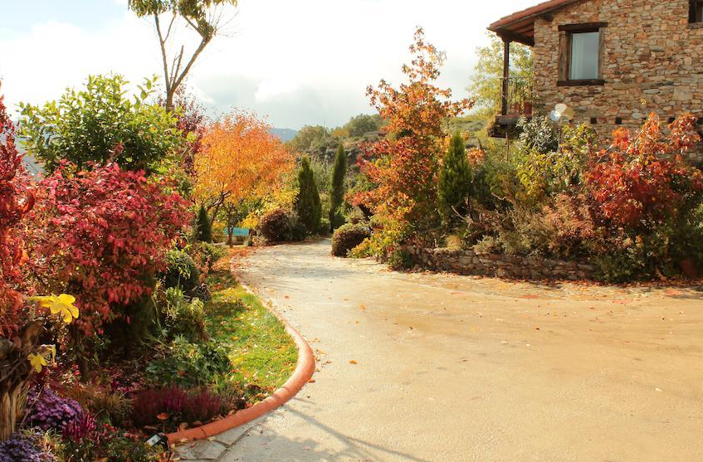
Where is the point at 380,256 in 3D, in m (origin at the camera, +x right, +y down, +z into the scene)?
(0.82, 0.73, 17.27)

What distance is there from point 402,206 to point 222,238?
14.4 m

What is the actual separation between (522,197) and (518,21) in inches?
315

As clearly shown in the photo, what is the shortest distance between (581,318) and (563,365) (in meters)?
2.84

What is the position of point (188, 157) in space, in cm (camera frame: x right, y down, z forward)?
(-472, -214, 1735)

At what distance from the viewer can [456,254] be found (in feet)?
47.0

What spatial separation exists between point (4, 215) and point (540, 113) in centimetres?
1778

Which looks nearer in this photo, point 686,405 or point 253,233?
point 686,405

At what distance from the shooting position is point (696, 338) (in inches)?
311

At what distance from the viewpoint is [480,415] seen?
5355 mm

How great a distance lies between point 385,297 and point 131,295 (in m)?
5.95

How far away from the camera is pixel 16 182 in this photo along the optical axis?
11.7 ft

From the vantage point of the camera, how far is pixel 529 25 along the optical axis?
779 inches

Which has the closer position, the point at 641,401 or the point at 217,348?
the point at 641,401

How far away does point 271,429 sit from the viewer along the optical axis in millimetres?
5174

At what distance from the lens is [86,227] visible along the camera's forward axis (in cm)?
511

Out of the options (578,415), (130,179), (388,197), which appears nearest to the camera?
(578,415)

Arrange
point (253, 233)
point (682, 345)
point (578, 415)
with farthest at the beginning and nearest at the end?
point (253, 233) > point (682, 345) > point (578, 415)

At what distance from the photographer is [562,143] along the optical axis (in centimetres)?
1515

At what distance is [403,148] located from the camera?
54.6 ft

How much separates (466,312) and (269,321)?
10.7 ft

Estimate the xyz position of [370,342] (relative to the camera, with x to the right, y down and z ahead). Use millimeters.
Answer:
(251, 1477, 8039)
